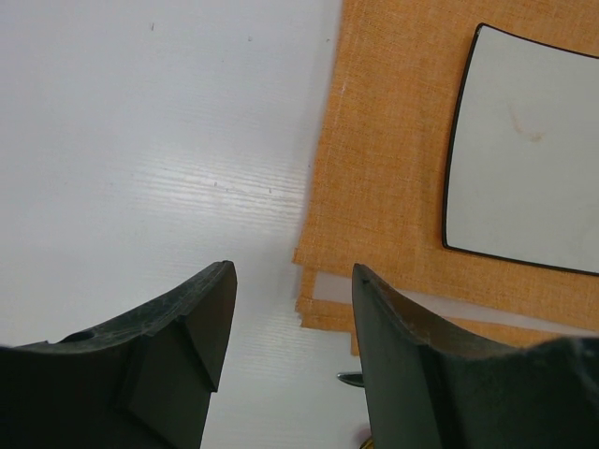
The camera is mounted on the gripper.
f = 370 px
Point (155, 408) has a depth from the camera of 7 centimetres.
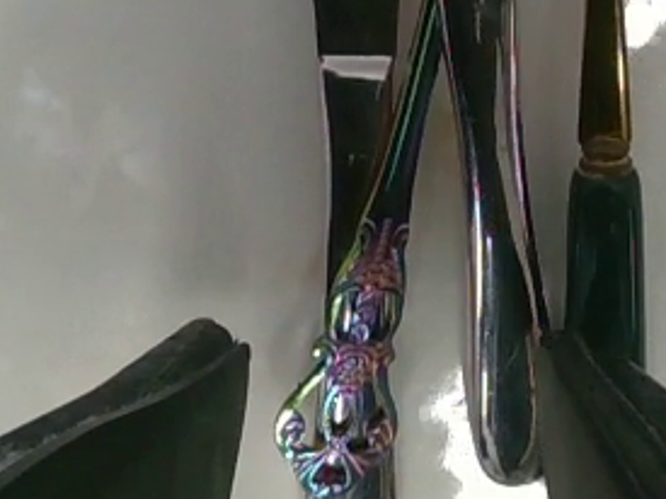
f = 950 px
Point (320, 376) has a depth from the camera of 16 centimetres.
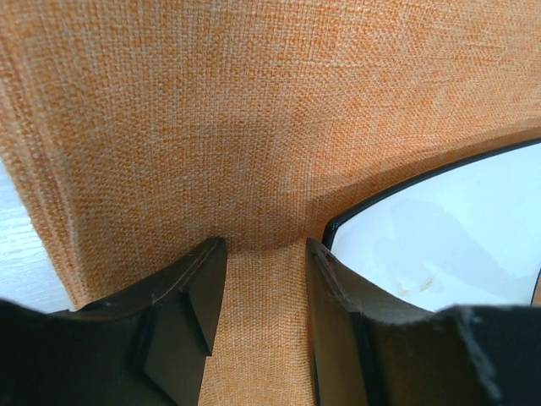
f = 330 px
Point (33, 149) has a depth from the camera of 9 centimetres.
